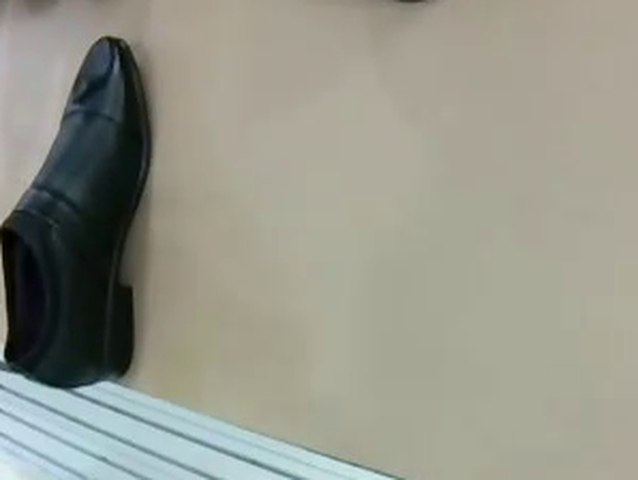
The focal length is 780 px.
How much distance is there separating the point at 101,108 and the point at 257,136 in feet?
0.43

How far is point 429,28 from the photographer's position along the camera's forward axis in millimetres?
465

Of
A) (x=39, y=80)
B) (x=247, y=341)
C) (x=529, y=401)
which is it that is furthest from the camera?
(x=39, y=80)

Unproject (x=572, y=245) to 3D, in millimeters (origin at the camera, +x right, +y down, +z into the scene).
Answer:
(136, 1, 403)

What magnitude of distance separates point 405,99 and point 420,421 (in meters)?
0.20

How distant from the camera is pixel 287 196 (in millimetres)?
514

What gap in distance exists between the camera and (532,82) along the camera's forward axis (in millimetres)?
425

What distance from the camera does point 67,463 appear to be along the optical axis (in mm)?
842

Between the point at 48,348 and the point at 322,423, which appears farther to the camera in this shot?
the point at 48,348

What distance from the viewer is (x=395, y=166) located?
0.47 m

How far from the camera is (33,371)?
1.758 ft

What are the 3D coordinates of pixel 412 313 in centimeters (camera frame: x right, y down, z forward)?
(5.5, 4.3, 45.6)

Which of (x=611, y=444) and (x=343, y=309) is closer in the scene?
(x=611, y=444)

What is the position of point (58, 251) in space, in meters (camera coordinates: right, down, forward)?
(-0.183, 0.005, 0.527)

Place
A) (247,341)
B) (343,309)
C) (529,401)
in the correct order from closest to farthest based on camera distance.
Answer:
(529,401) → (343,309) → (247,341)

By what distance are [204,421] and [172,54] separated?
34.6cm

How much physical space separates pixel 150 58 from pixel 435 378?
345 millimetres

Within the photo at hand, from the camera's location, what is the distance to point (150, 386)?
1.889 ft

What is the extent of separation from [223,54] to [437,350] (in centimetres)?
27.1

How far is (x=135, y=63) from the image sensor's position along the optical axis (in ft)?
1.95

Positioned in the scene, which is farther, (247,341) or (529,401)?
(247,341)

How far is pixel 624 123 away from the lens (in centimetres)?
39.3

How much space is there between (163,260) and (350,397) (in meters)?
0.19
